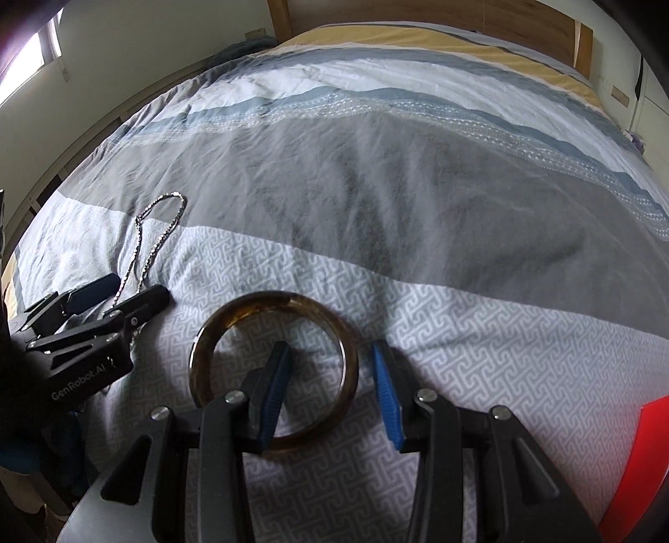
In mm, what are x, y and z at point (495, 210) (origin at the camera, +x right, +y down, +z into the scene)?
(94, -41, 122)

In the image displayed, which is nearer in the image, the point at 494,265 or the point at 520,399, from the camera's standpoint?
the point at 520,399

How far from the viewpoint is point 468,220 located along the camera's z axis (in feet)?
0.392

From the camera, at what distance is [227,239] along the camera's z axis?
136 millimetres

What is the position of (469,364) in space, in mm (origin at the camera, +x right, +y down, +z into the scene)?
(53, 32, 85)

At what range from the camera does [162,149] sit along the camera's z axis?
27.4 cm

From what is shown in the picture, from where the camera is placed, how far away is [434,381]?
3.33 inches

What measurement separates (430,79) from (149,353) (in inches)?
18.98

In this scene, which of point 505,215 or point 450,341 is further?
point 505,215

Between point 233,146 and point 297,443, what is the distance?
0.245m

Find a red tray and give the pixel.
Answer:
(638,459)

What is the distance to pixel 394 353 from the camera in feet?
0.304

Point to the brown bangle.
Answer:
(208,334)

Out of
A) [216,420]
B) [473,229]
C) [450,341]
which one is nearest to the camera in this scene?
[216,420]

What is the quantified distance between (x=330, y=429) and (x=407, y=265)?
7.5 cm

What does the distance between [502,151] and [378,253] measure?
161 millimetres

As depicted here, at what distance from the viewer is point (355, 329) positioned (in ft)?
0.328

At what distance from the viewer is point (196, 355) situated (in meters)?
0.097

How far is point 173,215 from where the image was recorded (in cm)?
16.4
